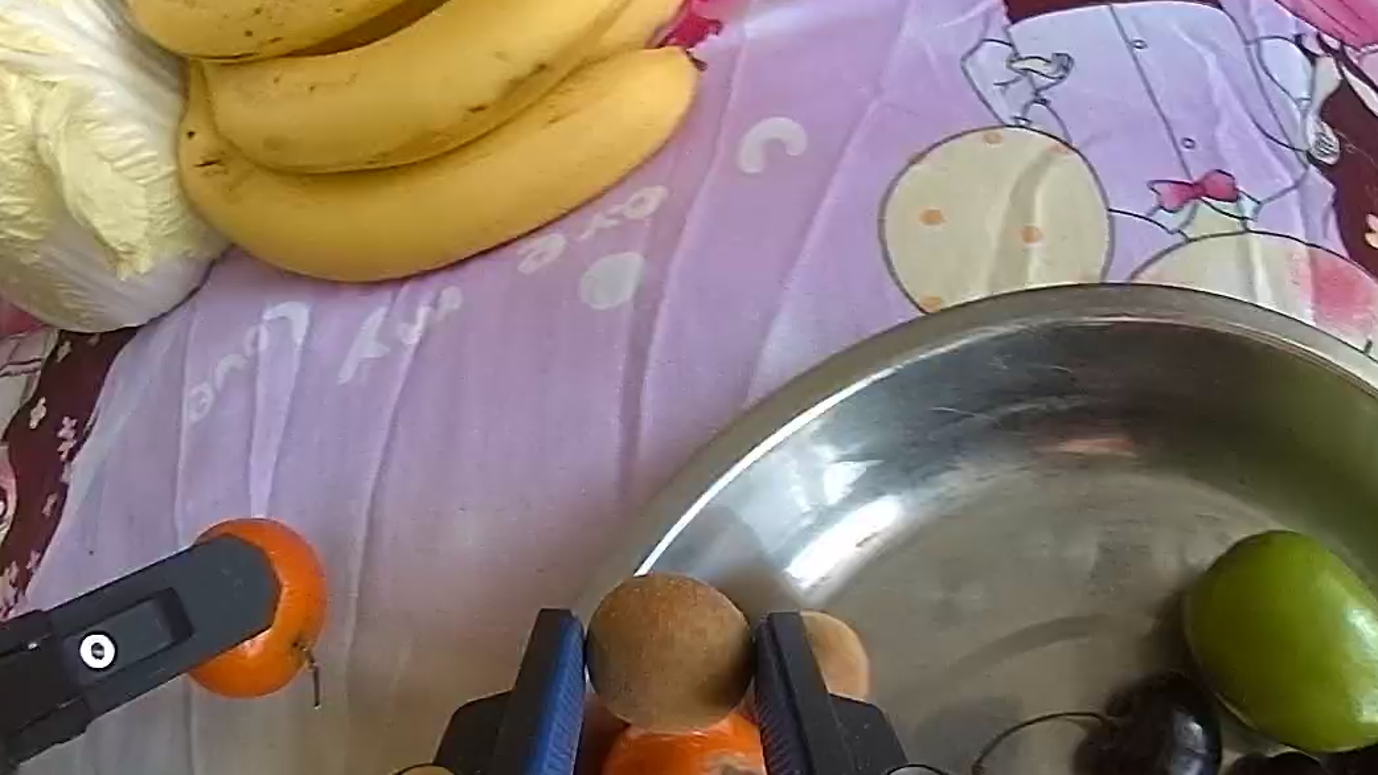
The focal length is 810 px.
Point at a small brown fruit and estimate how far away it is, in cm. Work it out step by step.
Pixel: (669, 653)
Opposite edges: (669, 574), (669, 732)
Span in the image = 732 - 574 = 158 px
Actual span ≈ 2.4 cm
Distance = focal length · actual span / span in the image = 810 · 2.4 / 158 = 12.3 cm
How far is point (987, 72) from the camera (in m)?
0.205
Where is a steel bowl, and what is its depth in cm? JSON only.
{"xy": [1000, 487], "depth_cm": 16.1}
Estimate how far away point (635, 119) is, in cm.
22.0
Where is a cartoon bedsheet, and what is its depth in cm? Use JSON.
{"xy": [1235, 57], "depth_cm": 18.1}
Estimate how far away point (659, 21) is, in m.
0.233
